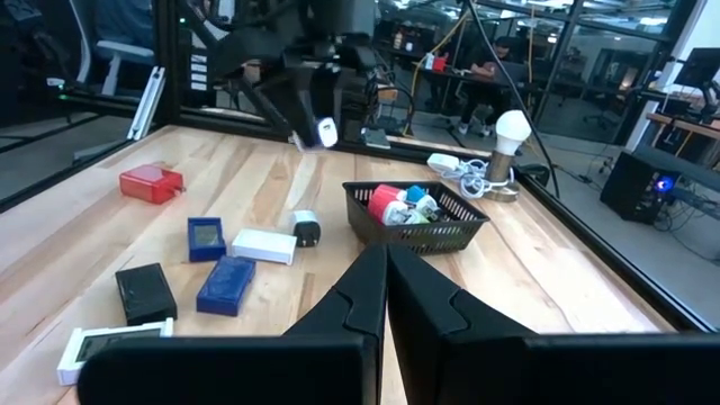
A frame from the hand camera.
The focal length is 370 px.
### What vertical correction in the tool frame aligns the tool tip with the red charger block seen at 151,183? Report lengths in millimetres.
Down by 76 mm.

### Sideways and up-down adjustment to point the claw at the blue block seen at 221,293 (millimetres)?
Left by 127 mm; down by 122 mm.

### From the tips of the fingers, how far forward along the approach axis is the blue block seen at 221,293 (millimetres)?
Approximately 164 mm.

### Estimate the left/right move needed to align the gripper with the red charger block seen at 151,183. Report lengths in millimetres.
Left by 261 mm.

